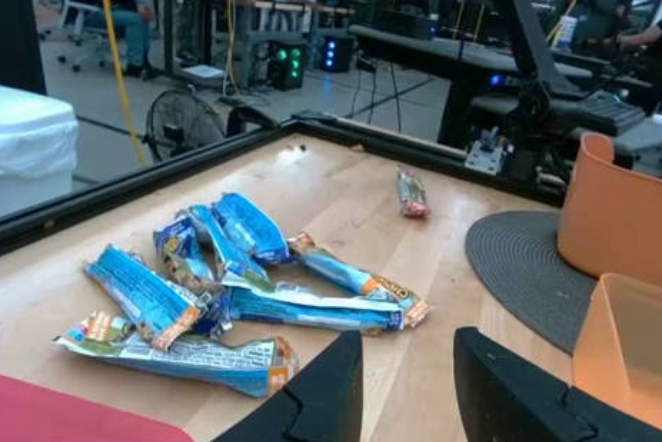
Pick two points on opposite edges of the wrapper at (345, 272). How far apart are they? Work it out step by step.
Real span ≈ 12.7 cm
Endpoints: (289, 241), (423, 316)
Span in pixels = √((423 − 289)² + (316 − 241)²) = 154 px
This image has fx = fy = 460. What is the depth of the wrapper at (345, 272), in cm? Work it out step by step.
Distance from the camera = focal length × real span ÷ span in pixels = 460 × 12.7 ÷ 154 = 37.9 cm
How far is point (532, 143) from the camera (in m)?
0.67
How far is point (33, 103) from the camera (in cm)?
128.5
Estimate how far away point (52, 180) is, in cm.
133.0
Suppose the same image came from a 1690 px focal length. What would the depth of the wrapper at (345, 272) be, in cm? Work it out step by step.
Distance from the camera = focal length × real span ÷ span in pixels = 1690 × 12.7 ÷ 154 = 139.4 cm
